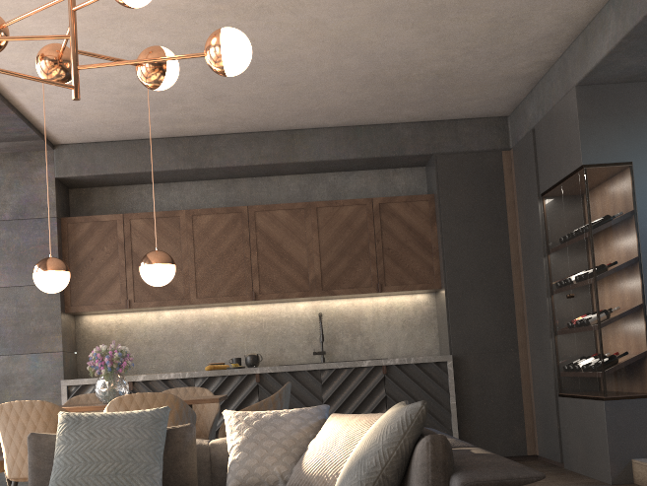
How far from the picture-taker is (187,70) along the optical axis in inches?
244

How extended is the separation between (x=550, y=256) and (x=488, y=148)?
1382 millimetres

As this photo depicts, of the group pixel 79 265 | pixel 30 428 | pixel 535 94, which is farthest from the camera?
pixel 79 265

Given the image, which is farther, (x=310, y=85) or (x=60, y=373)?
(x=60, y=373)

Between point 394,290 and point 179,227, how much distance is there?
79.5 inches

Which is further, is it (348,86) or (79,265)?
(79,265)

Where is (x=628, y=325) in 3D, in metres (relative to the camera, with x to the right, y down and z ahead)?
(2.08, 0.57, 6.01)

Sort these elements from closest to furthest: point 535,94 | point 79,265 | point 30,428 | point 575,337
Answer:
1. point 30,428
2. point 575,337
3. point 535,94
4. point 79,265

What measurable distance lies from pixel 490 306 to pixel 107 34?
4.04m

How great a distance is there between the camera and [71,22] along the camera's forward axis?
3.59 metres

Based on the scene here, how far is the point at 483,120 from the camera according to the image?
796 centimetres

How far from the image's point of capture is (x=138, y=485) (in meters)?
3.66

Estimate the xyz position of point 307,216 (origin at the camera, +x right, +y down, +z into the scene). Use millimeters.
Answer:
(-145, -237, 7909)

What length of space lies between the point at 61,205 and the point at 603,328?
479cm

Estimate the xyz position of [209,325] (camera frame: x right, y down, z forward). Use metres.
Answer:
(-1.07, 0.77, 8.07)

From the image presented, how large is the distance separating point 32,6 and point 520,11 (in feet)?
9.70

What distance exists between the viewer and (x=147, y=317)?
26.4 feet

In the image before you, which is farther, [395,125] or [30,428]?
[395,125]

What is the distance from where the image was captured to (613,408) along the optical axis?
5.92m

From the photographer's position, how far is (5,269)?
759 cm

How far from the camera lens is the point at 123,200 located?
821 centimetres

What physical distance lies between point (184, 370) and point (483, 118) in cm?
355

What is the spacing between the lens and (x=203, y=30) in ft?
18.1
